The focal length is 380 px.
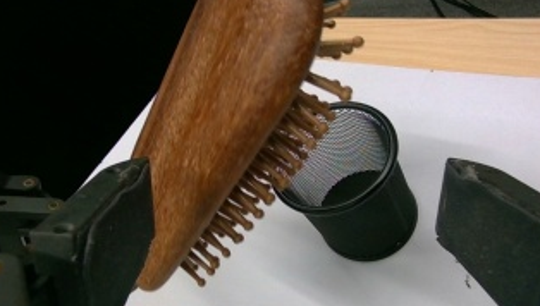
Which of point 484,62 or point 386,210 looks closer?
point 386,210

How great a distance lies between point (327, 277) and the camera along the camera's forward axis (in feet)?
1.007

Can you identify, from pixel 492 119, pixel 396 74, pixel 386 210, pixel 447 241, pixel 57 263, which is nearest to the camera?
pixel 57 263

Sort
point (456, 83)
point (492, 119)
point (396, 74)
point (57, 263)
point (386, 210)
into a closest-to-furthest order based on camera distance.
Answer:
point (57, 263) < point (386, 210) < point (492, 119) < point (456, 83) < point (396, 74)

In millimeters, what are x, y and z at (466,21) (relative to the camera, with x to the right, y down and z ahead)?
(221, -148, 422)

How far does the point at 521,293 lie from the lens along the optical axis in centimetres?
7.2

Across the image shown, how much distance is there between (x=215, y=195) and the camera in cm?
11.8

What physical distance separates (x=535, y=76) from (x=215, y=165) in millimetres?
358

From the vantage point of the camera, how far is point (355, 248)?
0.282 m

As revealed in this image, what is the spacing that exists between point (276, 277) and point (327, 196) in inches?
3.35

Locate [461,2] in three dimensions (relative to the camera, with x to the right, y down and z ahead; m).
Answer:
(0.654, -0.514, 1.282)

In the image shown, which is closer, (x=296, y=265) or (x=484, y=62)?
(x=296, y=265)

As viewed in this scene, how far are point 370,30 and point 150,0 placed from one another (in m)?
1.084

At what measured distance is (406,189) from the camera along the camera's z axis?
0.280 meters

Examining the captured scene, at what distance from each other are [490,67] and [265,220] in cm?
27.0

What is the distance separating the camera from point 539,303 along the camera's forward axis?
0.222ft

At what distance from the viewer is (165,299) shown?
0.365 m

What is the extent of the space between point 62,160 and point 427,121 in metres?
1.249

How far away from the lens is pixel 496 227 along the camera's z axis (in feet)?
0.253

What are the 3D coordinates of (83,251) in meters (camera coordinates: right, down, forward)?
(-0.031, 0.017, 0.062)

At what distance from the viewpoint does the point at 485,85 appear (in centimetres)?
34.1

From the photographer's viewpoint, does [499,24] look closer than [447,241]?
No
